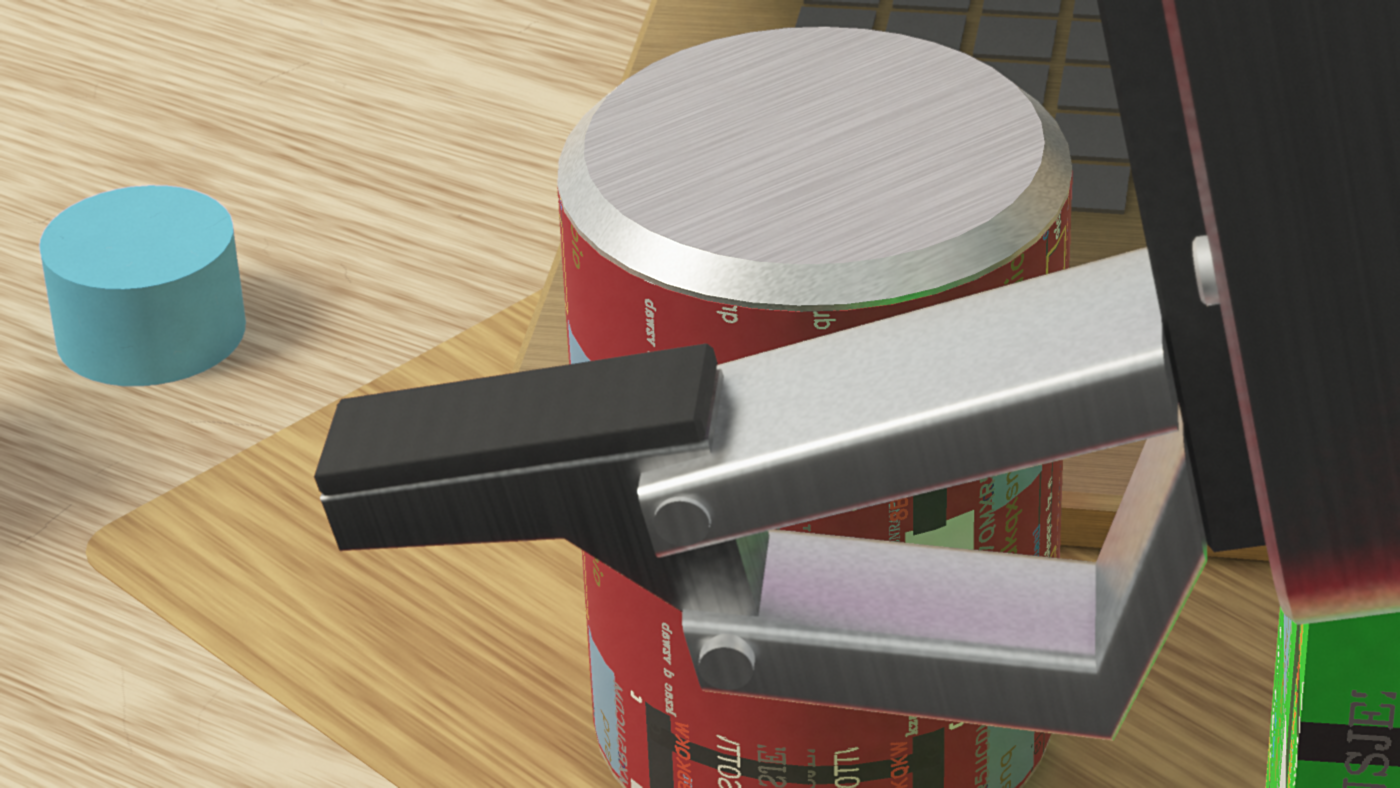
(1) Looking at this photo, what's the depth of pixel (1090, 102)? (in cm)
Solution: 69.0 cm
(2) In terms of distance to the camera, which is greater: pixel (1261, 347) or the cylinder located at (143, 285)?
Solution: The cylinder located at (143, 285)
(3) does pixel (975, 490) sit further than 100 cm away from the lens
Answer yes or no.
Solution: No
(4) How much farther off is pixel (933, 763) than pixel (715, 493)? (in cm)
Solution: 24.3 cm
